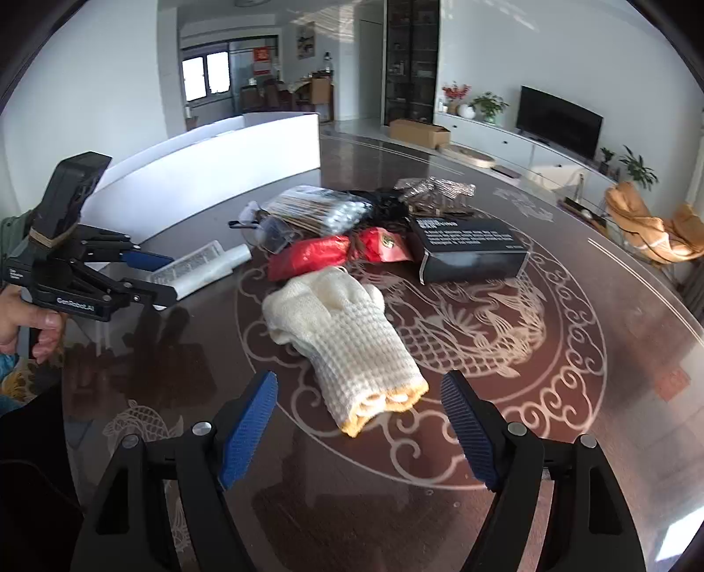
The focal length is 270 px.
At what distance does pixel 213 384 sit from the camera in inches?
5.89

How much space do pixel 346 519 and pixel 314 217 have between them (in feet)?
0.81

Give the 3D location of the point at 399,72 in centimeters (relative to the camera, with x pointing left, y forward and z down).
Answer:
(-52.9, 242.5, -284.0)

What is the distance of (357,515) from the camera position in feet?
0.33

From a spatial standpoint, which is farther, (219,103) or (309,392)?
(219,103)

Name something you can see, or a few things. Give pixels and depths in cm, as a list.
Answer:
- white container [198,172]: 28.8 cm
- bottle [203,268]: 20.6 cm
- cream knitted glove [343,325]: 13.8 cm

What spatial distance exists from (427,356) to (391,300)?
5.4 centimetres

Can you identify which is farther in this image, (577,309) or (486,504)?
(577,309)

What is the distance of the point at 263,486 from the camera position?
0.11 m

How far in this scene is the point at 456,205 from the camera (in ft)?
0.80

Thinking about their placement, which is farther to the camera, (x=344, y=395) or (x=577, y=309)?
(x=577, y=309)

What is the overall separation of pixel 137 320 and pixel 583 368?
0.38 metres

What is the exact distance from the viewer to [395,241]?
219 millimetres

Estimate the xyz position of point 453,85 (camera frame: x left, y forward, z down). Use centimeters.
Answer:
(-107.8, 214.9, -241.1)

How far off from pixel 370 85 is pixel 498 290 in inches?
191.56

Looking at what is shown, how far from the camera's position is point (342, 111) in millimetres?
3746

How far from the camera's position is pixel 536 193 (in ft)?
5.89

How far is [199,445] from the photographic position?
2.39 inches
